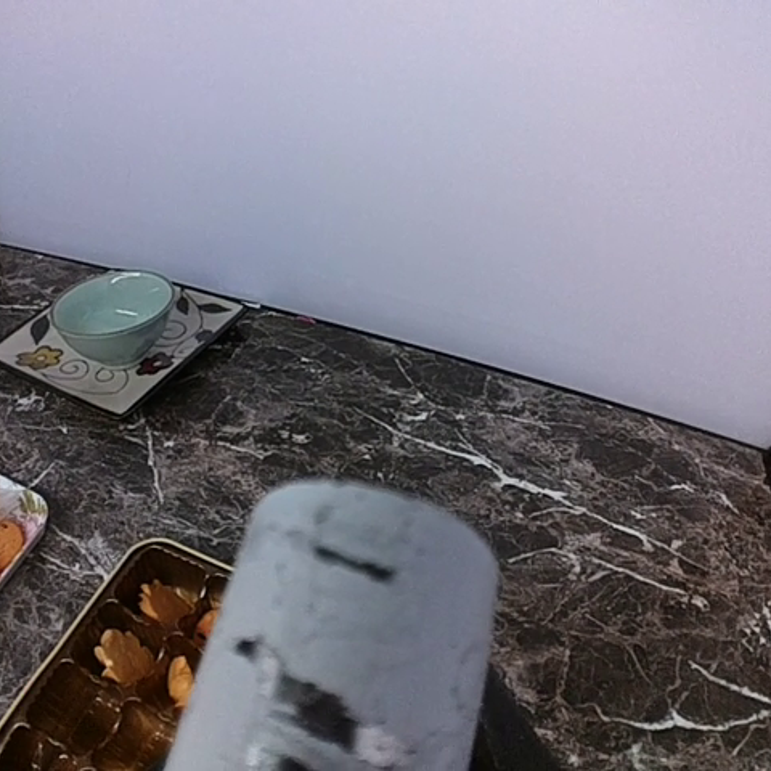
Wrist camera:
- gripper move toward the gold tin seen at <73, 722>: Left by 137 millimetres, then down by 147 millimetres, then forward by 55 millimetres.
